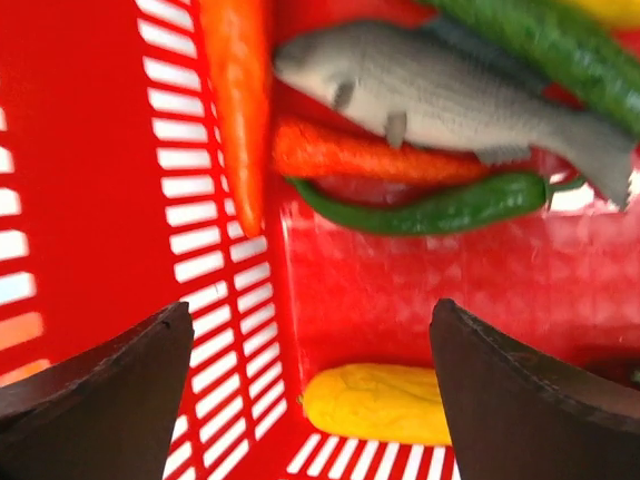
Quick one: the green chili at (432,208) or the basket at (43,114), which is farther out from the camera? the green chili
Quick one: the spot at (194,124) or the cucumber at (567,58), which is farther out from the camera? the spot at (194,124)
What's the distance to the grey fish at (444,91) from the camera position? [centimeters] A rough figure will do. 25 cm
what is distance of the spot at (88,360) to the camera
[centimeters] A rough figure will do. 9 cm
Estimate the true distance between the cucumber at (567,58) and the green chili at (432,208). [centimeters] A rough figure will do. 10 cm
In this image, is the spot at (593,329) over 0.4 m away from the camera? no
